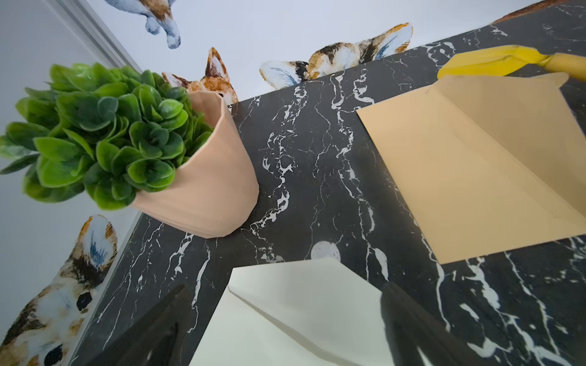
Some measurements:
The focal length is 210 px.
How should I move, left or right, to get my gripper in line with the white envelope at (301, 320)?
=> right
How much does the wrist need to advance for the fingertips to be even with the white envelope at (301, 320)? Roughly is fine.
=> 4 cm
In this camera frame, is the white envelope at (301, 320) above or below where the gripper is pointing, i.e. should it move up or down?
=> down
